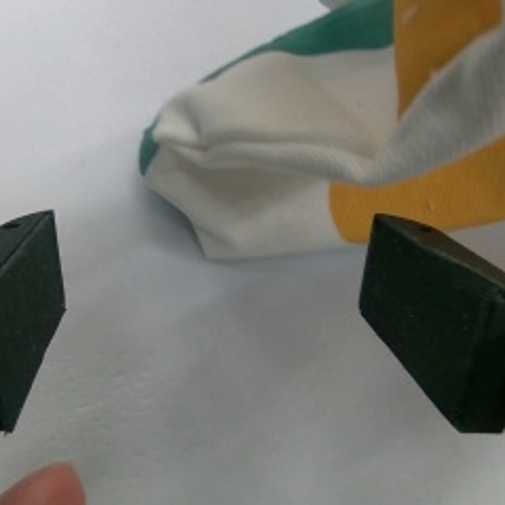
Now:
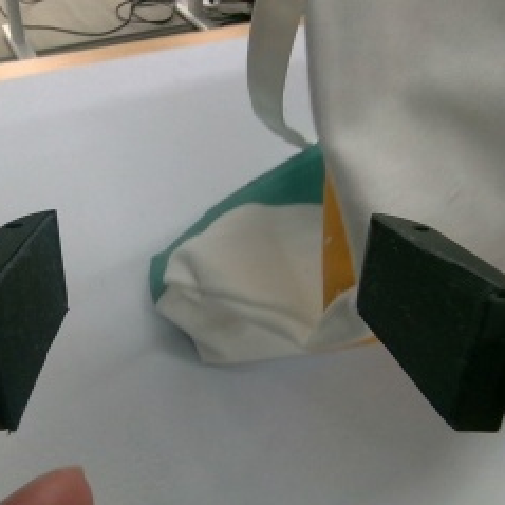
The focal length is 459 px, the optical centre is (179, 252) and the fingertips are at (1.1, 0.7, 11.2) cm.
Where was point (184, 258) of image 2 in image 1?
[182, 106]
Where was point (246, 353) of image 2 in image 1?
[263, 243]
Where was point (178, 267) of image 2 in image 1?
[174, 118]
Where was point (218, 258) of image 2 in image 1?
[229, 96]
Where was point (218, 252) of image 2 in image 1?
[230, 92]
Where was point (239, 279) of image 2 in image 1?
[258, 112]
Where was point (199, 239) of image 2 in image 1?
[205, 85]
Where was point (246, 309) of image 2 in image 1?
[267, 148]
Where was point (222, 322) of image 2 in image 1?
[233, 193]
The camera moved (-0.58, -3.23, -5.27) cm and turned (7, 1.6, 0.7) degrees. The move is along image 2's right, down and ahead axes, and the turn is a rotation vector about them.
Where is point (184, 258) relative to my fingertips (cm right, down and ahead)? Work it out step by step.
In image 1: (182, 106)
Lens distortion: small
With the camera's turn undone = (182, 106) rotated by (-7, -1.6, -0.7) degrees = (168, 166)
Shift in y = 166 − 258 = -92 px
Pixels from centre = 166 − 252 = -86 px
Depth = (focal length × move down − pixels from centre × move ahead) ÷ shift = (459 × (-3.23) − (-86) × (-5.27)) ÷ (-92) = (-1482.57 − 453.22) ÷ (-92) = -1935.79 ÷ (-92) = 21.0 cm
Right of the camera = (x − centre x) × depth ÷ focal length = (184 − 179) × 21.0 ÷ 459 = 0.2 cm
Down from the camera = (y − centre y) × depth ÷ focal length = (258 − 252) × 21.0 ÷ 459 = 0.3 cm
From the fingertips = (right, down, depth) − fingertips = (0.2, 0.3, 21.0) − (1.1, 0.7, 11.2) = (-0.9, -0.4, 9.8) cm
Between the fingers? no
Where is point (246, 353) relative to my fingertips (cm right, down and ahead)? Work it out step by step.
In image 1: (263, 243)
Lens distortion: small
With the camera's turn undone = (263, 243) rotated by (-7, -1.6, -0.7) degrees = (250, 298)
Shift in y = 298 − 353 = -55 px
Pixels from centre = 298 − 252 = 46 px
Depth = (focal length × move down − pixels from centre × move ahead) ÷ shift = (459 × (-3.23) − 46 × (-5.27)) ÷ (-55) = (-1482.57 − (-242.42)) ÷ (-55) = -1240.15 ÷ (-55) = 22.5 cm
Right of the camera = (x − centre x) × depth ÷ focal length = (246 − 179) × 22.5 ÷ 459 = 3.3 cm
Down from the camera = (y − centre y) × depth ÷ focal length = (353 − 252) × 22.5 ÷ 459 = 5.0 cm
From the fingertips = (right, down, depth) − fingertips = (3.3, 5.0, 22.5) − (1.1, 0.7, 11.2) = (2.2, 4.3, 11.3) cm
Between the fingers? no
